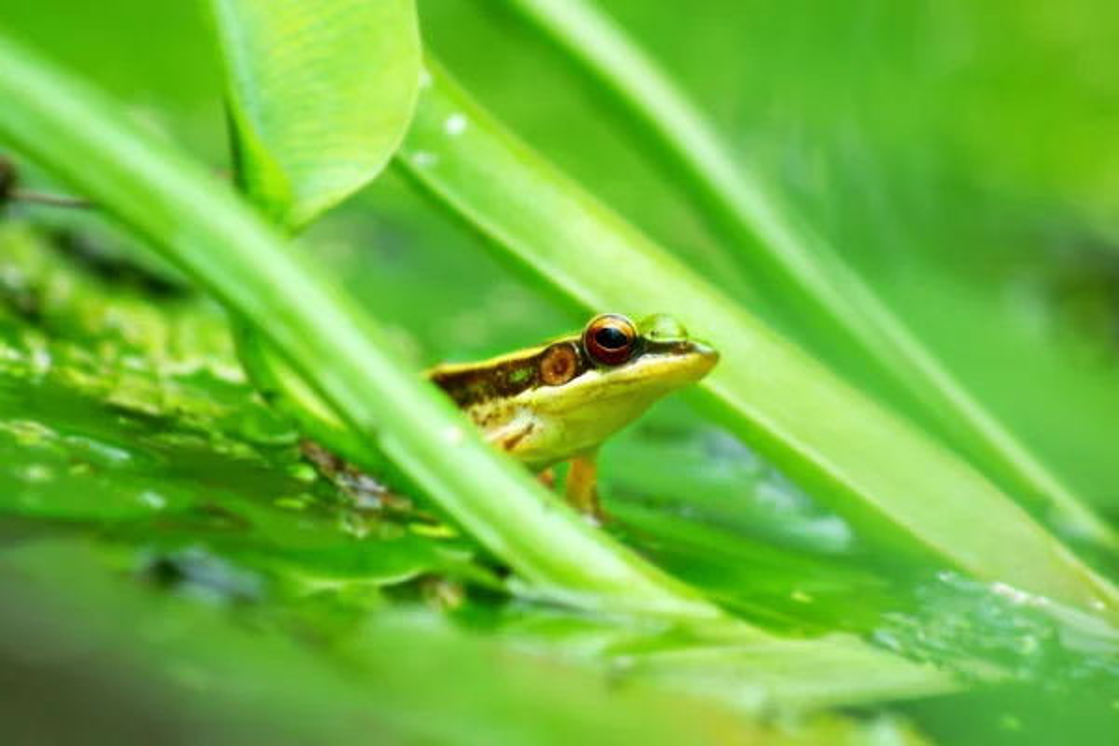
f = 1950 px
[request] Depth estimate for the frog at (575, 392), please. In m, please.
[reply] It's about 0.188 m away.
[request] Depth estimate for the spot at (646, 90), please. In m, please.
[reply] It's about 0.169 m away.
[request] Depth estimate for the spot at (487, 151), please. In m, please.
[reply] It's about 0.149 m away.
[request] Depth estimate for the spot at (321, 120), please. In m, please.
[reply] It's about 0.141 m away.
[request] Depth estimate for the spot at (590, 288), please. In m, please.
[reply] It's about 0.149 m away.
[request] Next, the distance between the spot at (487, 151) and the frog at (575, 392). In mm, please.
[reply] Roughly 44 mm in a straight line.
